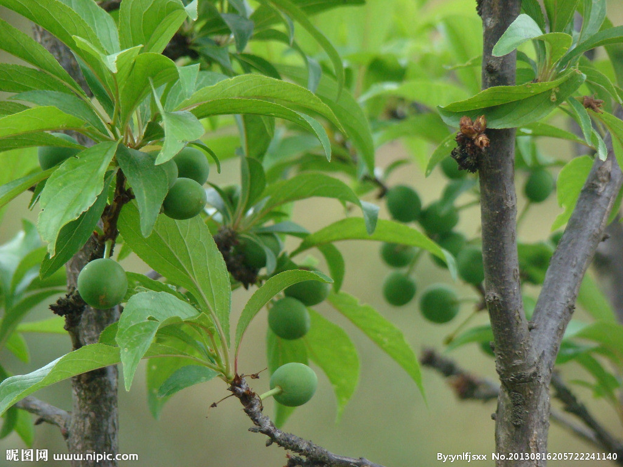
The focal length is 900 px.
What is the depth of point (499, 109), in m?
0.38
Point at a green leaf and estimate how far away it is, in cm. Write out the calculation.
Pixel: (261, 92)
Edge pixels: (184, 101), (330, 108)
Size in the image = √((330 - 184)² + (108 - 101)²) = 146 px
Physical size ≈ 5.9 cm
Depth = focal length × physical size / size in the image = 900 × 5.9 / 146 = 36.4 cm
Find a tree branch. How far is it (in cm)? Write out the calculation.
Pixel: (47, 413)
Edge pixels: (21, 399), (69, 425)
Size in the image = √((69 - 21)² + (425 - 399)²) = 55 px
Physical size ≈ 2.8 cm
Depth = focal length × physical size / size in the image = 900 × 2.8 / 55 = 45.8 cm
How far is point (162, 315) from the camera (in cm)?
34.8
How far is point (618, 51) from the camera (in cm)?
45.6
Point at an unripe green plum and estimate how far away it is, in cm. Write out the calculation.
Pixel: (102, 283)
Edge pixels: (97, 308), (108, 258)
Size in the image = √((108 - 97)² + (308 - 258)²) = 51 px
Physical size ≈ 2.1 cm
Depth = focal length × physical size / size in the image = 900 × 2.1 / 51 = 37.1 cm
